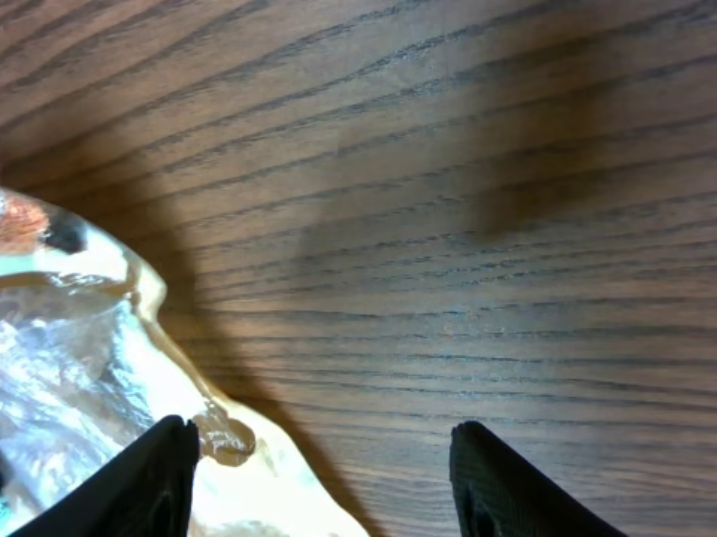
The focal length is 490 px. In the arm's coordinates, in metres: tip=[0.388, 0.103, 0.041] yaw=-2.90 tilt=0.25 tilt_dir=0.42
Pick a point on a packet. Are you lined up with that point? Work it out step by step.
Packet: pixel (20, 357)
Going straight down, the gripper lands at: (377, 312)
Offset right in the image ≈ -0.109 m
Offset up in the image ≈ -0.020 m
Image right, in the arm's axes = (cos(yaw), sin(yaw)) = (cos(-2.90), sin(-2.90)) = (-0.971, -0.239)
Image up, in the arm's axes = (-sin(yaw), cos(yaw)) = (0.239, -0.971)
Move = offset right × image right + offset up × image up = -0.109 × (-0.971, -0.239) + (-0.020) × (0.239, -0.971) = (0.101, 0.045) m
Target = tip + move = (0.388, 0.103) + (0.101, 0.045) = (0.489, 0.148) m
Distance to move = √(0.101² + 0.045²) = 0.111 m
Lined up (within 0.02 m)? 0.111 ≥ 0.02, so no
